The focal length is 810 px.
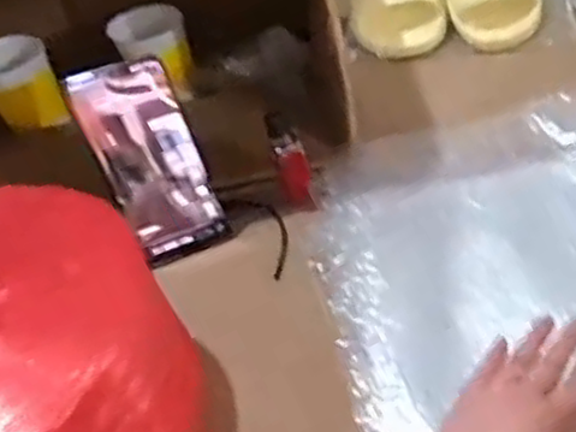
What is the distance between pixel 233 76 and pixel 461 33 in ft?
0.858

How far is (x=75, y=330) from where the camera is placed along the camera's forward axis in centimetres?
57.9

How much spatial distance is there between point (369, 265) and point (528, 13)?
41.9 cm

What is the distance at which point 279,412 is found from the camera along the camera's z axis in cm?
59.1

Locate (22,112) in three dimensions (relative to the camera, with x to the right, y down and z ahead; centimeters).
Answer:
(-24.6, -10.1, 89.3)

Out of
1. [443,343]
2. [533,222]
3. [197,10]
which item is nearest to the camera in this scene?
[443,343]

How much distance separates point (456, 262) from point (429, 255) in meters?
0.022

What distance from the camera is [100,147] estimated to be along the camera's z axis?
701mm

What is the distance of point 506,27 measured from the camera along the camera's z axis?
875 mm

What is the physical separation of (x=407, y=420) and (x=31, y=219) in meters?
0.277

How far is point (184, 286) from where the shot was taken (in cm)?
70.1

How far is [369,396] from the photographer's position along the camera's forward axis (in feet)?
1.826

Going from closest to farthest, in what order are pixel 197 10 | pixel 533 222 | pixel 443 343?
pixel 443 343 < pixel 533 222 < pixel 197 10

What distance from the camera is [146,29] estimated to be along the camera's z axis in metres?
0.875

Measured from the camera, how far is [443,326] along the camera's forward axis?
591mm

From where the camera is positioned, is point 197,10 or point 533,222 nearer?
point 533,222

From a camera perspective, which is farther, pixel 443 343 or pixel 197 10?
pixel 197 10

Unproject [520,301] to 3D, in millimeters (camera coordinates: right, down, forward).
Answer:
(178, 66, 596)

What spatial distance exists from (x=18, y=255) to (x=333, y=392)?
226 millimetres

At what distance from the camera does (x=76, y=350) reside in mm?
576

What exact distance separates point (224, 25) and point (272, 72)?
0.539 ft

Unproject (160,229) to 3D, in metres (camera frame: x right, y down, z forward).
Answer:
(-0.097, 0.012, 0.723)

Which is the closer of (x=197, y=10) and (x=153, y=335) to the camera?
(x=153, y=335)
